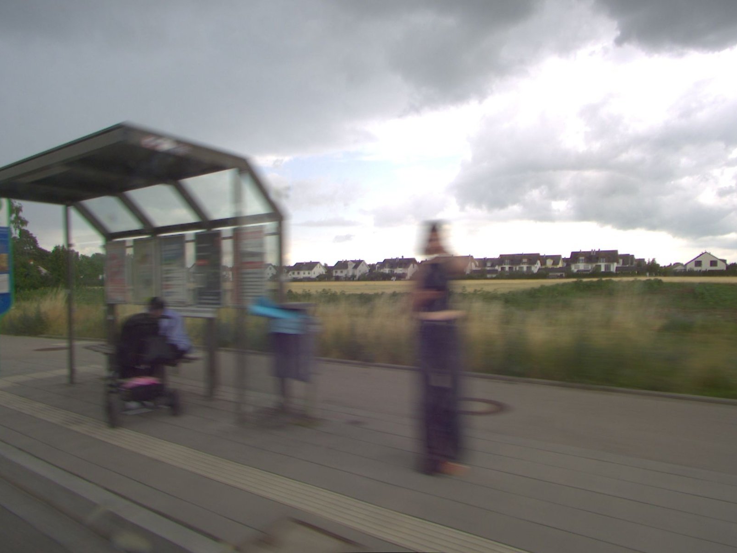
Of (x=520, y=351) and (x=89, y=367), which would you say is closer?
(x=520, y=351)

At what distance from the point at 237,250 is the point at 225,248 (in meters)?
0.17

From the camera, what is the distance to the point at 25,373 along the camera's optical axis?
24.7ft

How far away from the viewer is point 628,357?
5.83 m

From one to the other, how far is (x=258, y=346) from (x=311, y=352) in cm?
551

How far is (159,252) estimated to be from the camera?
626 cm

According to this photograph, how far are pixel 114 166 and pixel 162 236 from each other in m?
1.51

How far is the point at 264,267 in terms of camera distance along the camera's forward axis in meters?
4.95

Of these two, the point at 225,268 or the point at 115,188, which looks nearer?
the point at 225,268

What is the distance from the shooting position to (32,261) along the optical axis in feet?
216

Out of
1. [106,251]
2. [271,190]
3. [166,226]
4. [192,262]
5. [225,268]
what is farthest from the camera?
[106,251]

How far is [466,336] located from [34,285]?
78.5 metres

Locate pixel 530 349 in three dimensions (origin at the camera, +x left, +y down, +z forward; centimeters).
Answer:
(-241, 104, 659)

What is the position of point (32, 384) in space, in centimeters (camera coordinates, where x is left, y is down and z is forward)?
(472, 146, 657)

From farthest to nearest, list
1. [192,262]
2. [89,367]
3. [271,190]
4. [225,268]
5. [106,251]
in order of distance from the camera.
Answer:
[89,367] > [106,251] > [192,262] > [225,268] > [271,190]

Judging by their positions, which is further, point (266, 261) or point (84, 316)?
point (84, 316)

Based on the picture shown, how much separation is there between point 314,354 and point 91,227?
4626 millimetres

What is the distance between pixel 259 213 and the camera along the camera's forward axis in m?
5.11

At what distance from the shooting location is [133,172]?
4.85 metres

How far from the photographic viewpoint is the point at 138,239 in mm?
6332

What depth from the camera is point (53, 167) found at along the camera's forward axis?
174 inches

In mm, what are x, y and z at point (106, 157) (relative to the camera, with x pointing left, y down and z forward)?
(2530, -1102, 4534)

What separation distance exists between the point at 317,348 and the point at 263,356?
5241mm
